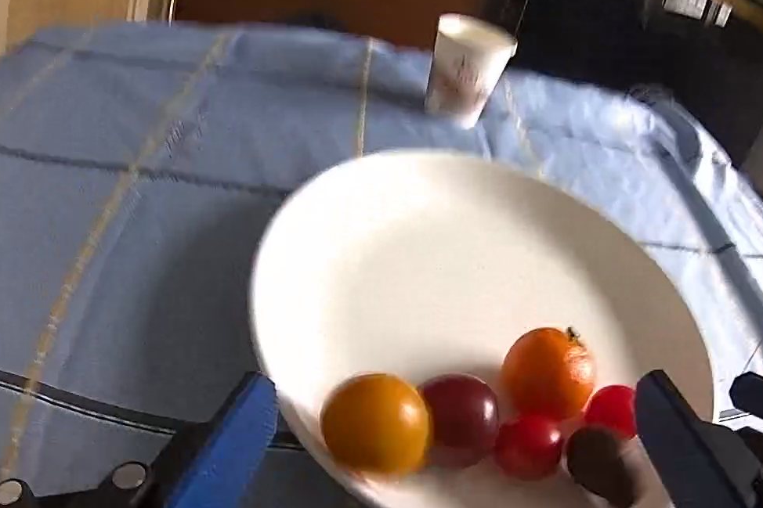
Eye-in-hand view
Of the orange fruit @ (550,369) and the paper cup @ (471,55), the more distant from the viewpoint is the paper cup.
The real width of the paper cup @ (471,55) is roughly 60 millimetres.
